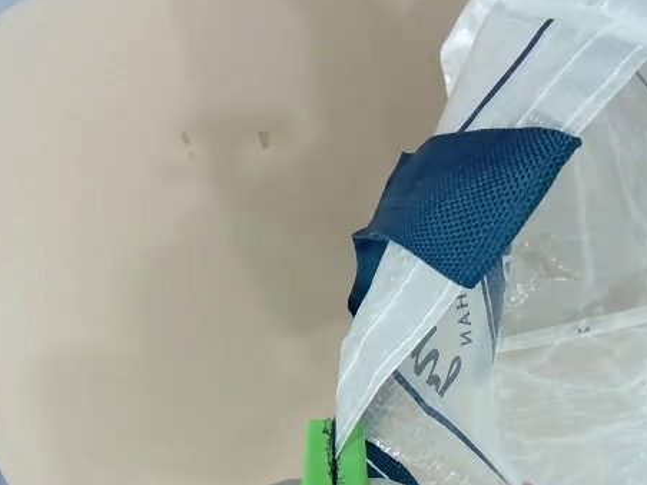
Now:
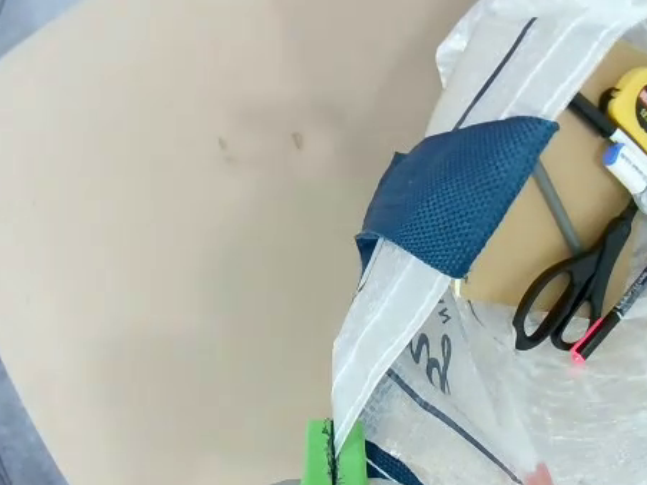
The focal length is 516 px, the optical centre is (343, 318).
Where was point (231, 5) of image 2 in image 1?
out of view
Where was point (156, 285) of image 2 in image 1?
[109, 287]
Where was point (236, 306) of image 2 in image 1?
[192, 312]
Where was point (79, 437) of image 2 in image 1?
[23, 443]
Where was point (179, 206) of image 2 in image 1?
[137, 205]
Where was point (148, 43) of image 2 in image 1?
[116, 33]
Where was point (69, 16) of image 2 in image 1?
[36, 0]
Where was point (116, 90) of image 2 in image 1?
[79, 80]
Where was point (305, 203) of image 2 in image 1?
[268, 208]
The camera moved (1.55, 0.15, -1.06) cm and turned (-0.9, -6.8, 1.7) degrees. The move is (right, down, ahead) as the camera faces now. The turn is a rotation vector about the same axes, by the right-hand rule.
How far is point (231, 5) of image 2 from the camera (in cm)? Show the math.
Match in image 1: out of view, so can't triangulate
Estimated depth ≈ 33.6 cm
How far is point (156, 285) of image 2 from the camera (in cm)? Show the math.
Match in image 1: (109, 287)
Lens distortion: too large to triangulate
Estimated depth ≈ 41.4 cm
